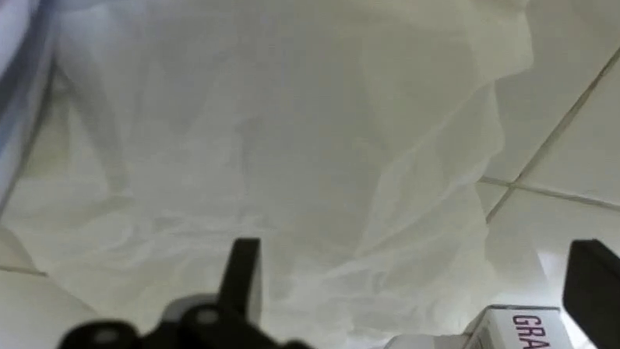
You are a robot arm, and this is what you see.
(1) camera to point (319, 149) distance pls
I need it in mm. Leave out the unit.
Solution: 199
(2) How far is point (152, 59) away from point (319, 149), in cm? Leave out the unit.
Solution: 6.3
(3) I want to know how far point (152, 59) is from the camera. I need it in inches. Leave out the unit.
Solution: 7.4
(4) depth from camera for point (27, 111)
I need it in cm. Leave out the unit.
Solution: 16.5
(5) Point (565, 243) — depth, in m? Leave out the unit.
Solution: 0.264
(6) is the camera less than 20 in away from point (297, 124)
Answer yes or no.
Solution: yes
